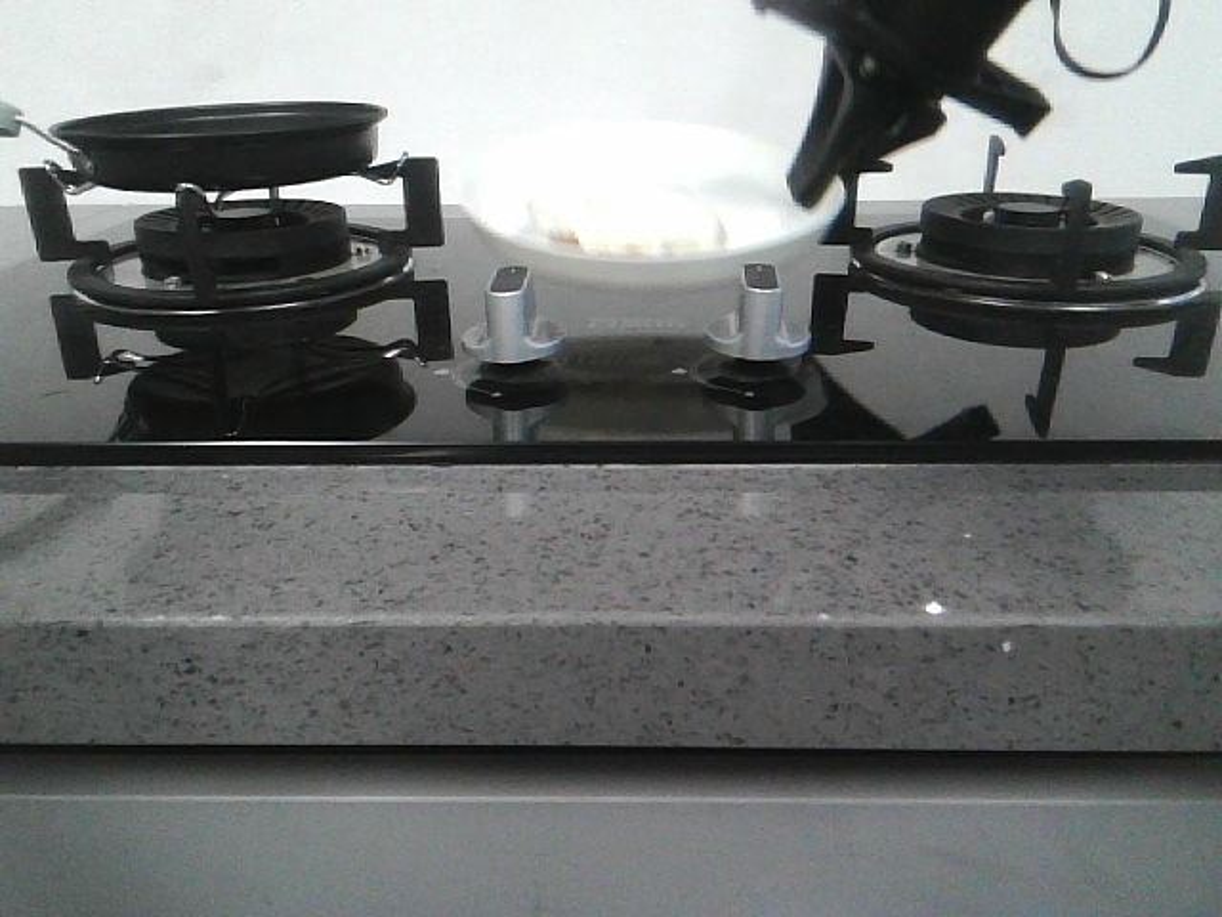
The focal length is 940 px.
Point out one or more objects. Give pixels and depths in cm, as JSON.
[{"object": "black frying pan mint handle", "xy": [249, 144], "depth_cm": 43.4}]
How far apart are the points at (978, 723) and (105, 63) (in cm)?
81.6
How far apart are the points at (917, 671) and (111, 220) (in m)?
0.792
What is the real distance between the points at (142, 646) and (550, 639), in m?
0.103
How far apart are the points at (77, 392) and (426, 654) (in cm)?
77.5
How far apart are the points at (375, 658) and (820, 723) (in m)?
0.115
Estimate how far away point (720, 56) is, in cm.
74.1
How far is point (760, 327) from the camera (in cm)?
34.3
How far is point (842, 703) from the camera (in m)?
0.240
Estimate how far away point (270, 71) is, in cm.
75.4
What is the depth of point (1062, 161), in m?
0.767
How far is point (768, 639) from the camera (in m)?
0.232
